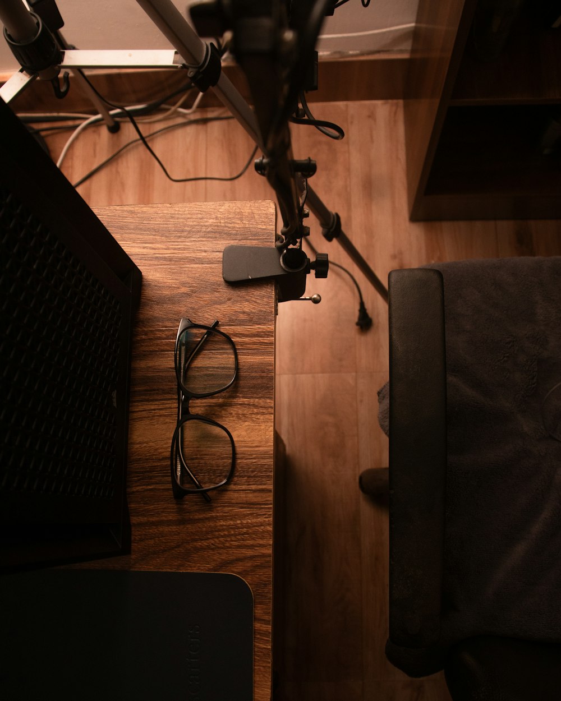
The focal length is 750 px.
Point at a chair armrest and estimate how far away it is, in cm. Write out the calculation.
Position in the image: (417, 456)
Edge pixels: (417, 268), (428, 672)
Span in pixels = sqrt((428 - 417)**2 + (672 - 268)**2) = 404 px
Actual span ~ 30.1 cm
Depth = focal length * actual span / span in pixels = 750 * 30.1 / 404 = 55.9 cm
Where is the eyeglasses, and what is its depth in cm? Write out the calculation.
Position in the image: (196, 429)
Edge pixels: (198, 493), (204, 326)
Span in pixels = sqrt((204 - 198)**2 + (493 - 326)**2) = 167 px
Actual span ~ 13.6 cm
Depth = focal length * actual span / span in pixels = 750 * 13.6 / 167 = 61.1 cm
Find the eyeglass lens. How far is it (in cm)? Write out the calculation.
Position in the image: (205, 453)
Edge pixels: (196, 419), (213, 484)
Span in pixels = sqrt((213 - 196)**2 + (484 - 419)**2) = 67 px
Actual span ~ 5.5 cm
Depth = focal length * actual span / span in pixels = 750 * 5.5 / 67 = 61.6 cm
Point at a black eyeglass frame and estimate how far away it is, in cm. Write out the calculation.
Position in the image: (191, 416)
Edge pixels: (192, 493), (201, 324)
Span in pixels = sqrt((201 - 192)**2 + (493 - 324)**2) = 169 px
Actual span ~ 13.6 cm
Depth = focal length * actual span / span in pixels = 750 * 13.6 / 169 = 60.4 cm
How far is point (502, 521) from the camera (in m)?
0.673
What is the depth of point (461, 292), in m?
0.738
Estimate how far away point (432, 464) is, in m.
0.560
